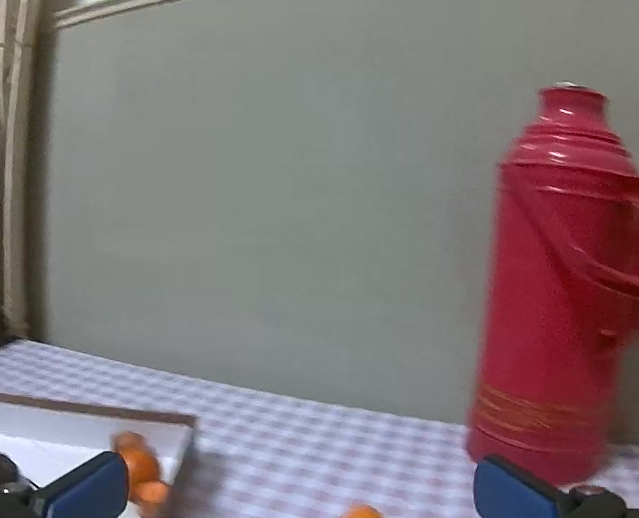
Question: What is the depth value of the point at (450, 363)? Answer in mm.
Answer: 614

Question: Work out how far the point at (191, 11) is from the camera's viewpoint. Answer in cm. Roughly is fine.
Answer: 70

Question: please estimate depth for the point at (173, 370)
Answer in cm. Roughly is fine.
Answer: 74

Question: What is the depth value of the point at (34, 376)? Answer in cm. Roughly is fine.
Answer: 62

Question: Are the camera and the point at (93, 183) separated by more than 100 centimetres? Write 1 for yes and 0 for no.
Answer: 0

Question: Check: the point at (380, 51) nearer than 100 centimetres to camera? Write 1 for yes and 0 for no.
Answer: 1

